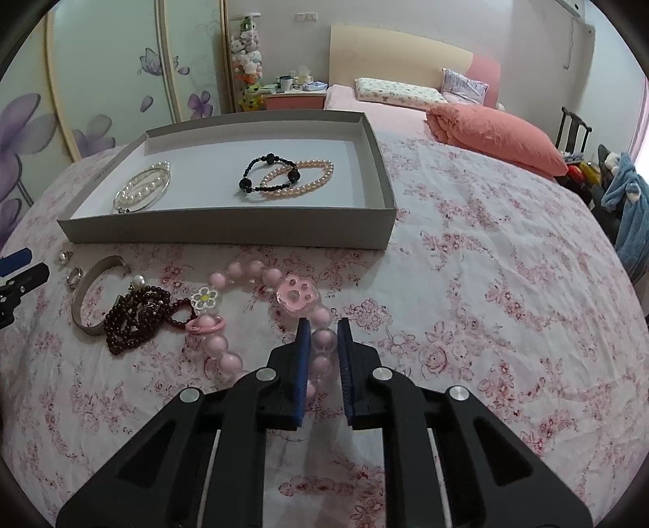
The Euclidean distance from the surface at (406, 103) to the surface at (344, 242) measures 167.9 cm.
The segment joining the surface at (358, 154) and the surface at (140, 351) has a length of 26.5 cm.
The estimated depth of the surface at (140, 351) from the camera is 11.3 cm.
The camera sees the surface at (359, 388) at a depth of 7.3 cm.
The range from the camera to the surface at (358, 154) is 25.3 cm.
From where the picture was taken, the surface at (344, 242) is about 15.9 cm away.
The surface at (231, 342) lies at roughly 12.3 cm from the camera.
